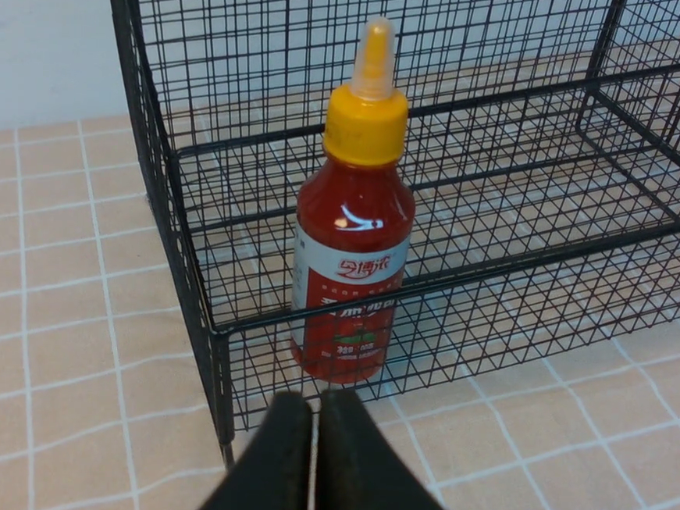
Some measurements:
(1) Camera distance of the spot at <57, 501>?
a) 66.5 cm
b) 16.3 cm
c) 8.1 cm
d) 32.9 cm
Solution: d)
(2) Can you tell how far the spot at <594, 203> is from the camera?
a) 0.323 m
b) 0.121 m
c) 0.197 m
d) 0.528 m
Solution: d)
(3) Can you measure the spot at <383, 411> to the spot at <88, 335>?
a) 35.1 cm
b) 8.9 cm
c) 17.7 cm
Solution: c)
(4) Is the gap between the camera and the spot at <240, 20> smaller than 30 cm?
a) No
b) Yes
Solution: a)
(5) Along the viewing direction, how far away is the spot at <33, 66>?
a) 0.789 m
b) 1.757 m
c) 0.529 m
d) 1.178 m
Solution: c)
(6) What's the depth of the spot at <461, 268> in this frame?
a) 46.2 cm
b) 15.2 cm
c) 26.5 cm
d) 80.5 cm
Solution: a)
